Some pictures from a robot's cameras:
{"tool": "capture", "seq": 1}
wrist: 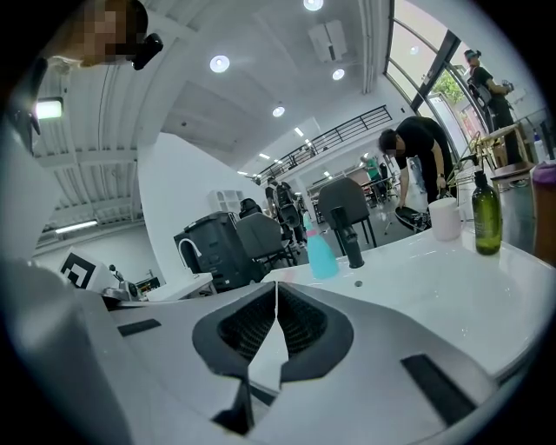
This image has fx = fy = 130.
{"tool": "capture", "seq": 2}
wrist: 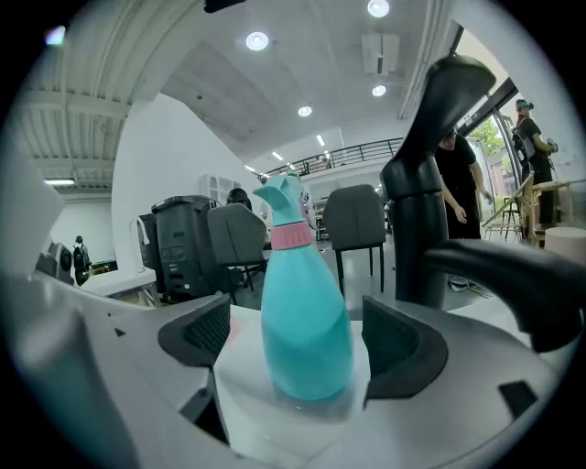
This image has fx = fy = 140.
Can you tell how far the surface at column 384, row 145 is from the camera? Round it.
440 cm, roughly.

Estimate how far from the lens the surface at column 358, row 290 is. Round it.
Around 104 cm.

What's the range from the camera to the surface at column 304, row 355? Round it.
Estimated at 8 cm.

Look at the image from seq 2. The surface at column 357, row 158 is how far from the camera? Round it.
About 498 cm from the camera.

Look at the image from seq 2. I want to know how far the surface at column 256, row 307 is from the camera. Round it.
Approximately 104 cm.

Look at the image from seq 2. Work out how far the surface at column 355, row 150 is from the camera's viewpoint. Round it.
Roughly 497 cm from the viewpoint.

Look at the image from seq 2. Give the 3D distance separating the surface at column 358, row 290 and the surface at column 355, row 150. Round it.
approx 587 cm

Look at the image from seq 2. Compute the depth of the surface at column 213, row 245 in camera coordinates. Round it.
Roughly 91 cm from the viewpoint.

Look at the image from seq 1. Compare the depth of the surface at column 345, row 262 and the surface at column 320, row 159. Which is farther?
The surface at column 320, row 159 is further.

